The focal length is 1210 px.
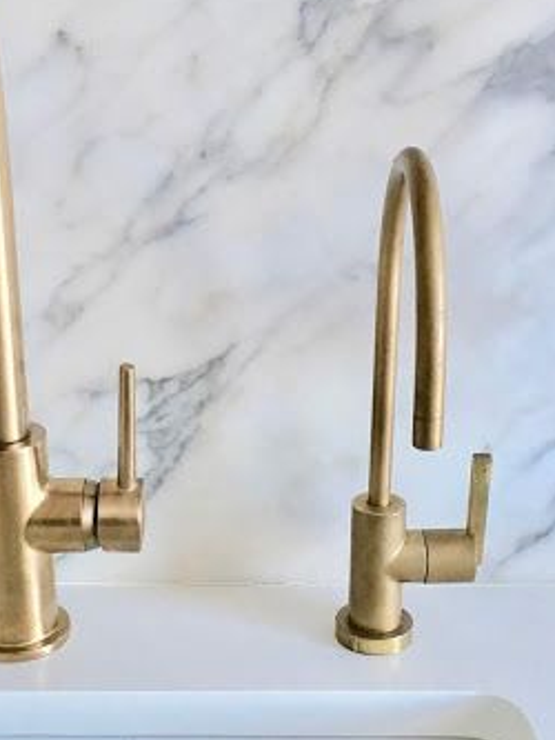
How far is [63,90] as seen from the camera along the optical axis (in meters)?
0.61

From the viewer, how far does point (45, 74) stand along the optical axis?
608mm

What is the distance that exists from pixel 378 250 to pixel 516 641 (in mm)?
222

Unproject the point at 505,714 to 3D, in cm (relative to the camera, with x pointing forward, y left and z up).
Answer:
(60, -11, -17)

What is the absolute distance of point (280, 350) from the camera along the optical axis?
66 cm

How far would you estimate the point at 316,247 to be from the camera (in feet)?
2.10

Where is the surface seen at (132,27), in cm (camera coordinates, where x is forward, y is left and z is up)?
(60, 7, 17)

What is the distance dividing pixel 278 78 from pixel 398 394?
0.59ft

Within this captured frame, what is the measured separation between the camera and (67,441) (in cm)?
67

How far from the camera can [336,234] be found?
0.64 meters

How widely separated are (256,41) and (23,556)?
0.92 feet

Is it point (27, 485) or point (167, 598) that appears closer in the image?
point (27, 485)

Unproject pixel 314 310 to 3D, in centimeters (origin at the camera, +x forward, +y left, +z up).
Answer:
(65, -2, 3)

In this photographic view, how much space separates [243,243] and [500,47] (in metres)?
0.16

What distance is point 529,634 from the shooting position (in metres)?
0.66

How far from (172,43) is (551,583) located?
373mm

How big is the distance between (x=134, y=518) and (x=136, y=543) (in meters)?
0.01

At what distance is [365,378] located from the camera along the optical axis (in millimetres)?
662

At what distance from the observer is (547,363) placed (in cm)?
67
